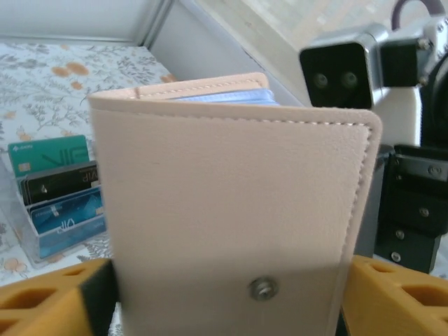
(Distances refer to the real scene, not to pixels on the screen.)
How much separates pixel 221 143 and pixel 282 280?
1.71 inches

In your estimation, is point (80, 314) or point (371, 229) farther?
point (371, 229)

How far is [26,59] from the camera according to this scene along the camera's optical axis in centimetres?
48.2

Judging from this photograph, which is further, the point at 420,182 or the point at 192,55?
the point at 192,55

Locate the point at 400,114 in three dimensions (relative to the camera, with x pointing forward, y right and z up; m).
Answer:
(0.154, 0.101, 0.030)

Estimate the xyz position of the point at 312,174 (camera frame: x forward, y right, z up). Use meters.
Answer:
(0.070, 0.023, -0.002)

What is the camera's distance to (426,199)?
14.6cm

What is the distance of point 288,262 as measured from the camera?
7.7 cm

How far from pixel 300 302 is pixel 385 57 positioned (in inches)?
5.02

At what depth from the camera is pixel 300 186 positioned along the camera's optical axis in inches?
2.78

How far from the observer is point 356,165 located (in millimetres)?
70

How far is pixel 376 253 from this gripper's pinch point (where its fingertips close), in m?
0.119

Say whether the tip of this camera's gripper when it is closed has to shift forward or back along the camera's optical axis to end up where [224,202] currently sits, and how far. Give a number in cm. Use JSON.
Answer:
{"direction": "back", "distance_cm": 2.2}

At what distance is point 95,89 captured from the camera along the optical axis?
21.16 inches

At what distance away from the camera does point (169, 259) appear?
77 millimetres

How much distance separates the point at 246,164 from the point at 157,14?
821 millimetres

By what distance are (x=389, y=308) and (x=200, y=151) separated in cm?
5.8

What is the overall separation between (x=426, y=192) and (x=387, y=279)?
0.103 m

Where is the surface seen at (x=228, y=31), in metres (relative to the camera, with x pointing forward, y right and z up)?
(0.747, 0.020, 0.371)

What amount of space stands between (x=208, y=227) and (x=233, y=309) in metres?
0.029

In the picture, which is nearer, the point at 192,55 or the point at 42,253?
the point at 42,253

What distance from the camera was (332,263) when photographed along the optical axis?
79mm

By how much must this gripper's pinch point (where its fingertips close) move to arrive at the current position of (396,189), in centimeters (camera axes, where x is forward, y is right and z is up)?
(6.1, 9.8, 2.3)

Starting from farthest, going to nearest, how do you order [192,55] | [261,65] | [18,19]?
[192,55] → [261,65] → [18,19]

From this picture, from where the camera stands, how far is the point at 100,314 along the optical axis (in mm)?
82

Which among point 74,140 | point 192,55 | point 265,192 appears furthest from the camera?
point 192,55

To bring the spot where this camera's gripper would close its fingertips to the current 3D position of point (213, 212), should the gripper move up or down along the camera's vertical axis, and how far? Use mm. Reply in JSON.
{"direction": "up", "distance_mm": 23}
